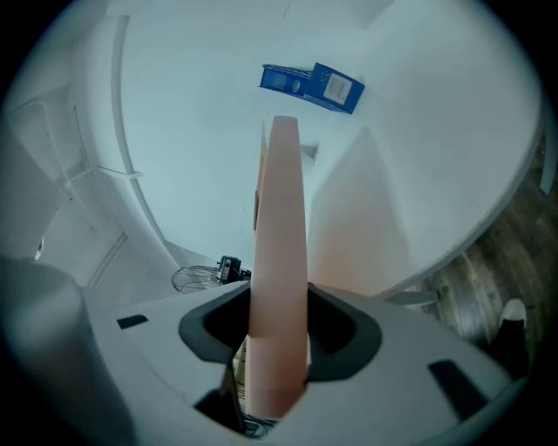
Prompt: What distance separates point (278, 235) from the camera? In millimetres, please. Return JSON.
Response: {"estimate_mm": 101}

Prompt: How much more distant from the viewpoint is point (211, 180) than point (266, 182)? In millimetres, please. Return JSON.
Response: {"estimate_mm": 634}

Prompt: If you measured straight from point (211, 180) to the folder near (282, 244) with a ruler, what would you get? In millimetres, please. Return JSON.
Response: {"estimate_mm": 825}

